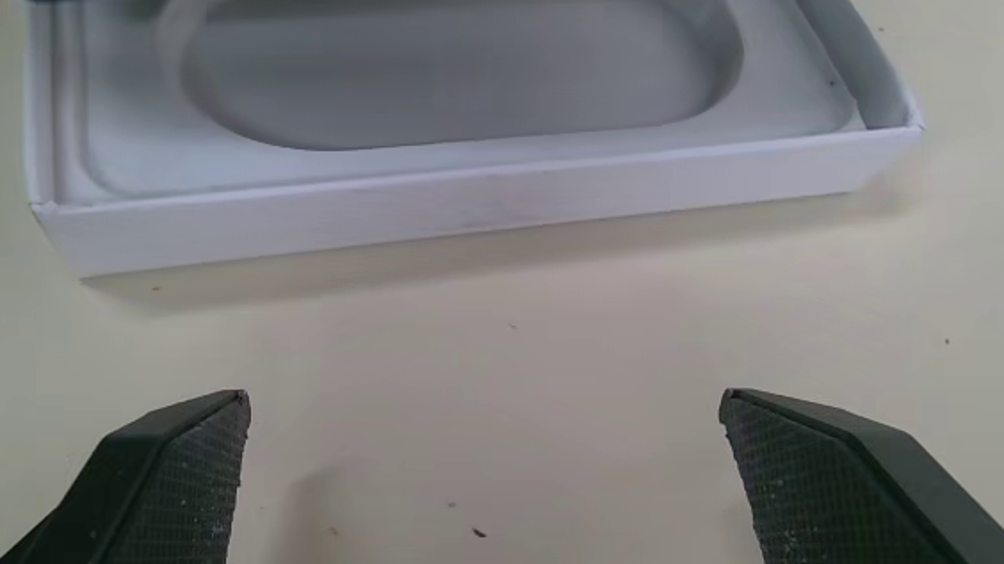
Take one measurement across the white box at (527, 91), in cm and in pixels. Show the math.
Physical size ≈ 17.1 cm
Opposite edges: (27, 144), (882, 54)
Size in the image = √((882 − 27)² + (144 − 54)²) = 860 px
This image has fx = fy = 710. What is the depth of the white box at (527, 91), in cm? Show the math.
Depth = focal length × physical size / size in the image = 710 × 17.1 / 860 = 14.1 cm
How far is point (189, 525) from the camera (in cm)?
7.7
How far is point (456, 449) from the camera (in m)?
0.131
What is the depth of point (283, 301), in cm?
14.3
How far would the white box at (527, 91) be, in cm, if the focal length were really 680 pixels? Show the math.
Depth = focal length × physical size / size in the image = 680 × 17.1 / 860 = 13.5 cm
